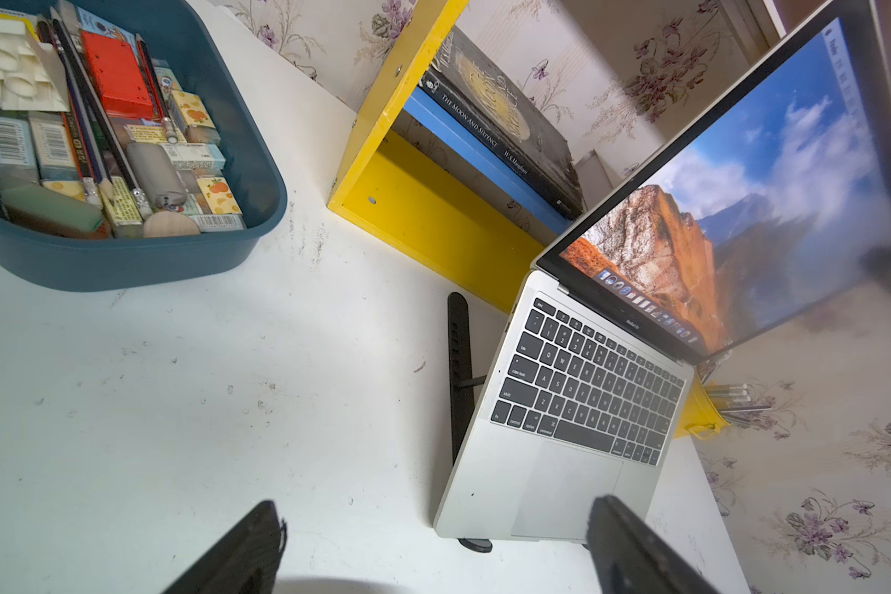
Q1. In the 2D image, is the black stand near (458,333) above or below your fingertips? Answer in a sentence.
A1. In the 2D image, the black stand near (458,333) is above the fingertips.

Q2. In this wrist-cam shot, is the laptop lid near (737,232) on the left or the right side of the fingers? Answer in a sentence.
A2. Compared with the jaws, the laptop lid near (737,232) is off to the right.

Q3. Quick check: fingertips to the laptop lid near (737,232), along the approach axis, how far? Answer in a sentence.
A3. Projected onto the approach axis, the distance from the fingertips to the laptop lid near (737,232) comes to 20.1 centimetres.

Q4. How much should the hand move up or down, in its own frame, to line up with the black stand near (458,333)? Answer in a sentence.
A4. The TCP, moving up or down in the tool frame to center on the black stand near (458,333), needs to go 11.8 centimetres down.

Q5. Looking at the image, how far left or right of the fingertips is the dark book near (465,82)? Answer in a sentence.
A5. To be in line with the dark book near (465,82), the fingertips should slide 2.4 centimetres to the right.

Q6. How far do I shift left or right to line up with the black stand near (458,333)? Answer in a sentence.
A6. The lateral offset of the black stand near (458,333) from the gripper fingertips is 2.1 centimetres to the right.

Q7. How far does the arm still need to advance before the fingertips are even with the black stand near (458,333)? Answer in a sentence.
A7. In the gripper's forward direction, the gap from the tips to the black stand near (458,333) measures 29.5 centimetres.

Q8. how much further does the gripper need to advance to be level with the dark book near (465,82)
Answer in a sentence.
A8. The fingertips would draw level with the dark book near (465,82) after a forward move of 33.0 centimetres.

